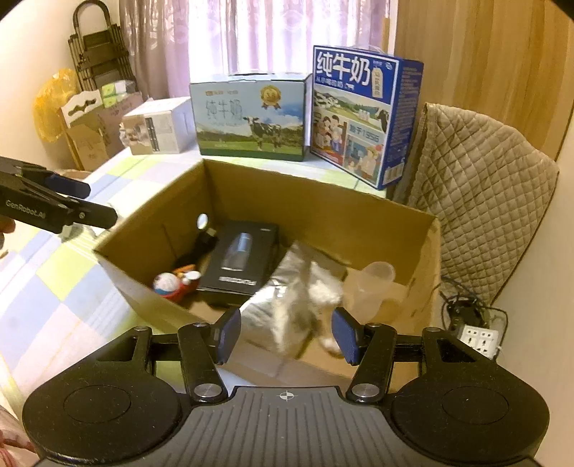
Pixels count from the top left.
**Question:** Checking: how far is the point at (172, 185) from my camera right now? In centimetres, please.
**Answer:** I'd estimate 32.0 cm.

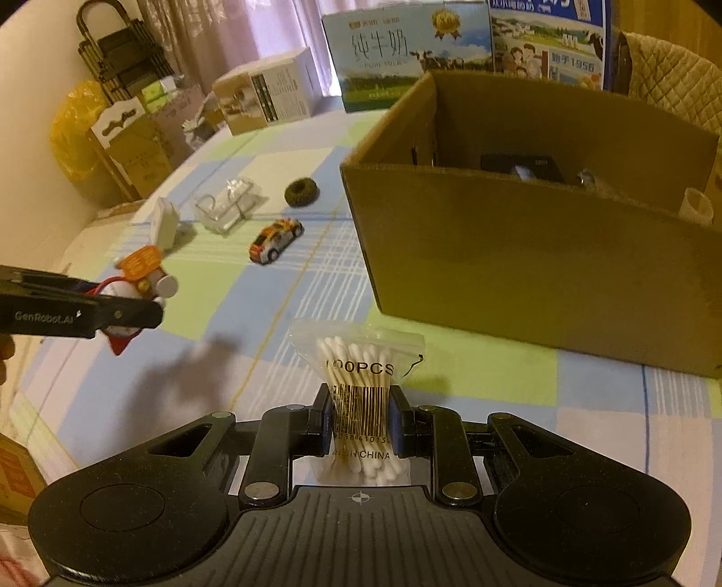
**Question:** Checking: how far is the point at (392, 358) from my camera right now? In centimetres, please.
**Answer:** I'd estimate 13.5 cm.

